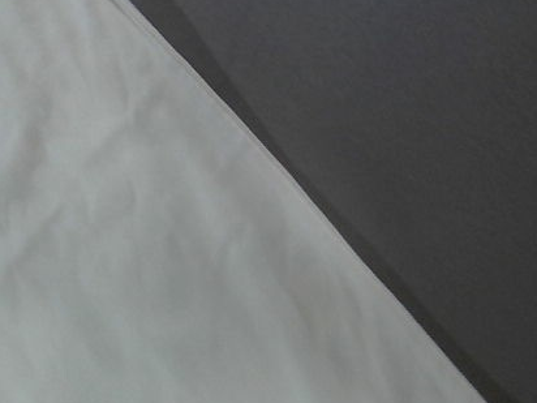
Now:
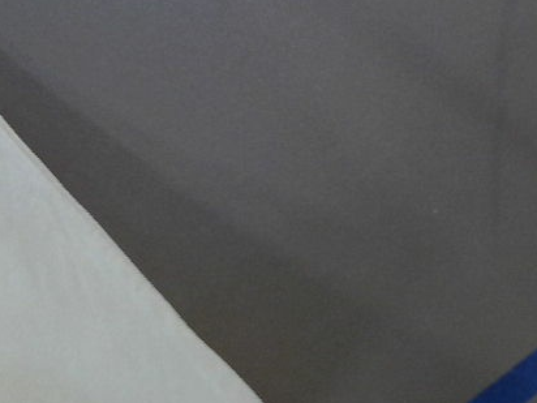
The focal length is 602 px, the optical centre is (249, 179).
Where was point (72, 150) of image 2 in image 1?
[343, 202]
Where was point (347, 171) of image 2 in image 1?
out of view
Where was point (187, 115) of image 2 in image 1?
[489, 173]
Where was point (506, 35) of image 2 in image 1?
out of view
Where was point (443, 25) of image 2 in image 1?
out of view
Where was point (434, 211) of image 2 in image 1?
out of view
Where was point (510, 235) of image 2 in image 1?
out of view
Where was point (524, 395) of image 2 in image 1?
out of view
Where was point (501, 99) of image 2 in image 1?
out of view
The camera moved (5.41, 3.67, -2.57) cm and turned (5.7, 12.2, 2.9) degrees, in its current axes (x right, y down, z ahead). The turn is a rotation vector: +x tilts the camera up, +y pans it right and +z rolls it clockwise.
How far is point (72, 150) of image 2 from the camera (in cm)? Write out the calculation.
Match in image 1: (343, 202)
Lens distortion: small
With the camera's turn undone = (343, 202) rotated by (-5.7, -12.2, -2.9) degrees = (217, 260)
Parallax in x = 217 − 72 = 145 px
Pixels from centre = 217 − 249 = -32 px
Depth = (focal length × move right − pixels from centre × move ahead) ÷ parallax = (602 × 5.41 − (-32) × (-2.57)) ÷ 145 = (3256.82 − 82.24) ÷ 145 = 3174.58 ÷ 145 = 21.9 cm
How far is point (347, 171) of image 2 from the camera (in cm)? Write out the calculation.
Match in image 1: out of view, so can't triangulate
Estimated depth ≈ 20.3 cm
